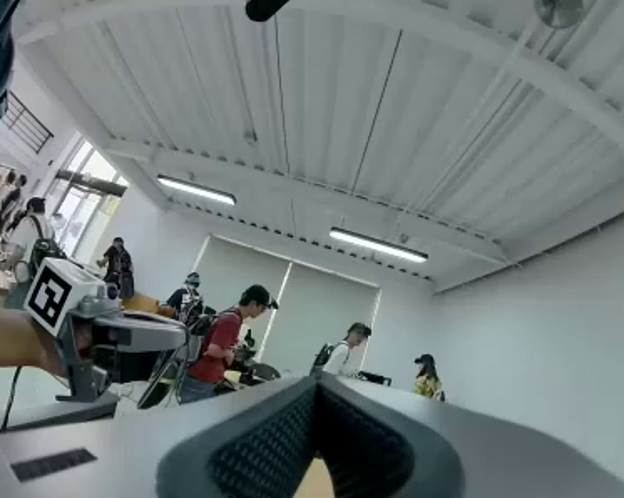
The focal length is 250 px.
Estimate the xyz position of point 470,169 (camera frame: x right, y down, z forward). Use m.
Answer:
(1.240, -0.636, 1.744)

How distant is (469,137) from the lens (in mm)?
1492

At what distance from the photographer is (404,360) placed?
12.843 feet

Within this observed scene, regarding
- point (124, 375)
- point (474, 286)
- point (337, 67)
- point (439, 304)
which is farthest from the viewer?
point (439, 304)

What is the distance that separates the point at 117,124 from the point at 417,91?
11.146 ft

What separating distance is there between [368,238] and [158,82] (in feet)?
8.389

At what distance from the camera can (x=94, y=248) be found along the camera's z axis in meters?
4.547

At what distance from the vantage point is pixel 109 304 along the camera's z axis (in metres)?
0.283

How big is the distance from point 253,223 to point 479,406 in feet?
14.038

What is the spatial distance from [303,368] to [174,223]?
3.678 metres

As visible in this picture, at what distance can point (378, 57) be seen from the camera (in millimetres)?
1246

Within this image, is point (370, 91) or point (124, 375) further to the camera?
point (370, 91)

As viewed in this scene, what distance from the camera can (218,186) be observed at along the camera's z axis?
344.4 centimetres

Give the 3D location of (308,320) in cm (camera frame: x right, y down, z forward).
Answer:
(-6.3, 123.3, 428.9)

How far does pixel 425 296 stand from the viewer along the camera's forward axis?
13.924 ft

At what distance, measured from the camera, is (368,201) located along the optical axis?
2.638 meters

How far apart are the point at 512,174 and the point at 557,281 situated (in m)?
1.137

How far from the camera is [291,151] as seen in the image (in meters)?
2.305

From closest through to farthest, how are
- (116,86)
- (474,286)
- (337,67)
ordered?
(337,67)
(116,86)
(474,286)

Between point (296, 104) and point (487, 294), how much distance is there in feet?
10.073

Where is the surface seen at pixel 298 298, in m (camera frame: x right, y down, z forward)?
(-0.240, 0.870, 4.411)

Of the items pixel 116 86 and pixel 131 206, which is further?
pixel 131 206

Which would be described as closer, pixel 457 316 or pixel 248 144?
pixel 248 144
